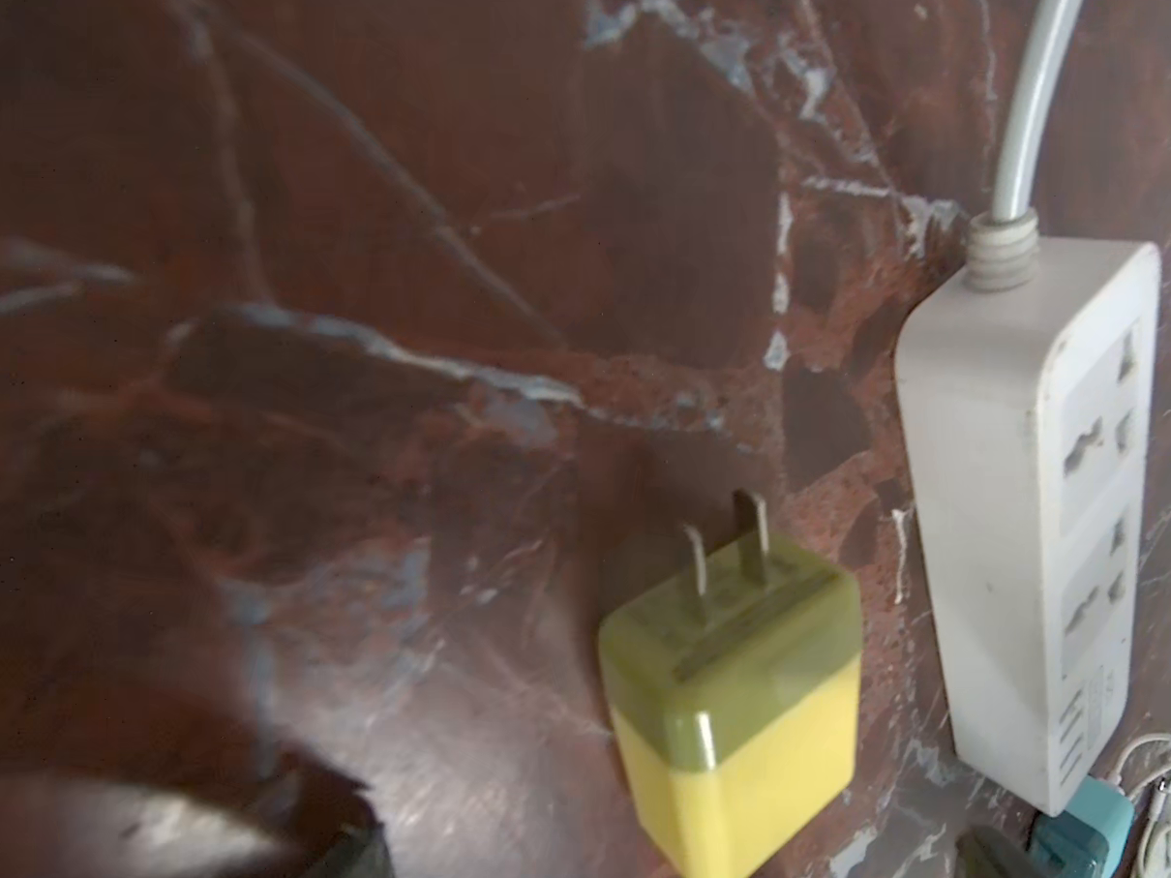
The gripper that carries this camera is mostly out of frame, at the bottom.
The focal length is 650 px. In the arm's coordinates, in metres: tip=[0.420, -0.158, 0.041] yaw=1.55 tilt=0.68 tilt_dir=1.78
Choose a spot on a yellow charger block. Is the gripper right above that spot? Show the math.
Yellow charger block: at (730, 653)
Going straight down, the gripper lands at: (576, 753)
Gap right in the image: about 0.013 m
Gap up in the image: about 0.025 m
Image right, in the arm's axes = (cos(yaw), sin(yaw)) = (cos(1.55), sin(1.55)) = (0.021, 1.000)
Image up, in the arm's axes = (-sin(yaw), cos(yaw)) = (-1.000, 0.021)
Move = gap right * image right + gap up * image up = 0.013 * (0.021, 1.000) + 0.025 * (-1.000, 0.021) = (-0.025, 0.014) m
Target = tip + move = (0.420, -0.158) + (-0.025, 0.014) = (0.395, -0.144) m
Distance to move = sqrt((-0.025)^2 + 0.014^2) = 0.029 m
Lined up (within 0.02 m)? 0.029 >= 0.02, so no
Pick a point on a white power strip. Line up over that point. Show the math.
White power strip: at (1020, 367)
Going straight down, the gripper lands at: (576, 753)
Gap right in the image: about 0.080 m
Gap up in the image: about 0.060 m
Image right, in the arm's axes = (cos(yaw), sin(yaw)) = (cos(1.55), sin(1.55)) = (0.021, 1.000)
Image up, in the arm's axes = (-sin(yaw), cos(yaw)) = (-1.000, 0.021)
Move = gap right * image right + gap up * image up = 0.080 * (0.021, 1.000) + 0.060 * (-1.000, 0.021) = (-0.058, 0.081) m
Target = tip + move = (0.420, -0.158) + (-0.058, 0.081) = (0.362, -0.077) m
Distance to move = sqrt((-0.058)^2 + 0.081^2) = 0.100 m
Lined up already (within 0.02 m)? 0.100 >= 0.02, so no
